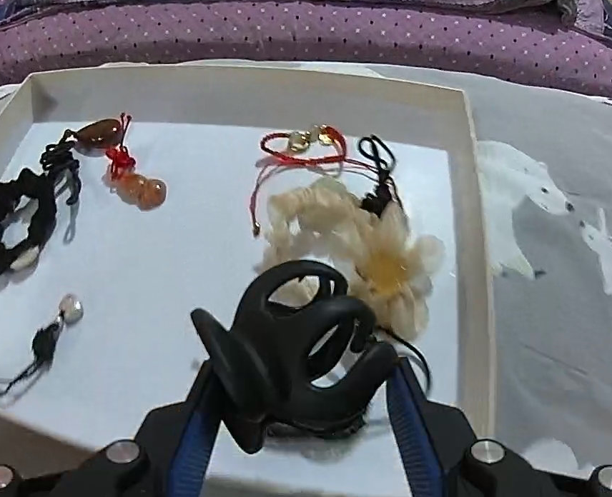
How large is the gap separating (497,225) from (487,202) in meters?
0.02

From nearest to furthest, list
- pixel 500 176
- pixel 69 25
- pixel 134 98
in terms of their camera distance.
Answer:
pixel 500 176, pixel 134 98, pixel 69 25

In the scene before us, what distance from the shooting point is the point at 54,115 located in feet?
0.98

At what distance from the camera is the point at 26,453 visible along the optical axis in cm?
17.8

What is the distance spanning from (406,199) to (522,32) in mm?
824

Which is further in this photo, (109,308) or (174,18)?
(174,18)

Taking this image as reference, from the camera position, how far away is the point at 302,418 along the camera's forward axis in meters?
0.10

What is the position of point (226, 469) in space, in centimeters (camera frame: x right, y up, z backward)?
(-3.6, -10.0, -18.0)

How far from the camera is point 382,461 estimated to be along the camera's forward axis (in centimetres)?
18.3

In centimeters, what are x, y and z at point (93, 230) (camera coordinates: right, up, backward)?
(-12.9, 1.1, -24.5)

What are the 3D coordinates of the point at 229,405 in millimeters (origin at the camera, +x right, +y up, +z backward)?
(-19, -40, -107)

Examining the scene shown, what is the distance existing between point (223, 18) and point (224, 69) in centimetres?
70.9

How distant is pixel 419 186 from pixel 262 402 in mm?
193

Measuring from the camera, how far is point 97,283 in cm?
22.8

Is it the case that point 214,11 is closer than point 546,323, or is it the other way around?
point 546,323

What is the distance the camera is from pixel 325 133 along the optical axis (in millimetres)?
278

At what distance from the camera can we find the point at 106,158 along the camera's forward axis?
0.27 metres

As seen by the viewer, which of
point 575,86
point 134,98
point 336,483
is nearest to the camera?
point 336,483

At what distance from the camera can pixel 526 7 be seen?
2.681 ft

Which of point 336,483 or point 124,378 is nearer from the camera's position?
point 336,483

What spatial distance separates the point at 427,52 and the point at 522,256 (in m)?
0.73

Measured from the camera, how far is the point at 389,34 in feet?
2.71

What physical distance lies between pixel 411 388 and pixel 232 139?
0.22 m
